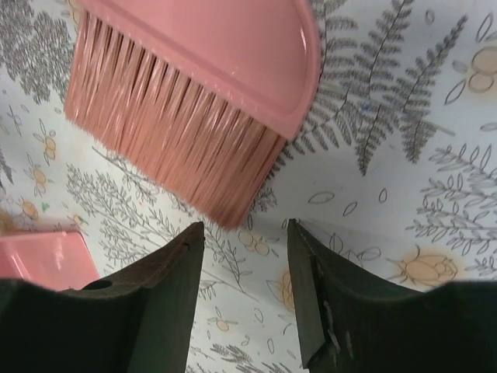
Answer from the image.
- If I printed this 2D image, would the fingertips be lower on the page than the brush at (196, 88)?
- Yes.
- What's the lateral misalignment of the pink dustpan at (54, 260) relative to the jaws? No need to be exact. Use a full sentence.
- Seen from the wrist camera, the pink dustpan at (54, 260) is offset from the fingertips by 168 mm to the left.
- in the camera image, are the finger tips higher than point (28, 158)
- No.
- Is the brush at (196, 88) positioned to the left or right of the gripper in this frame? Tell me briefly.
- The brush lies to the gripper's left.
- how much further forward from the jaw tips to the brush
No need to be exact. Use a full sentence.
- Counting only the direction the gripper points, the brush is ahead of the jaw tips by 43 mm.
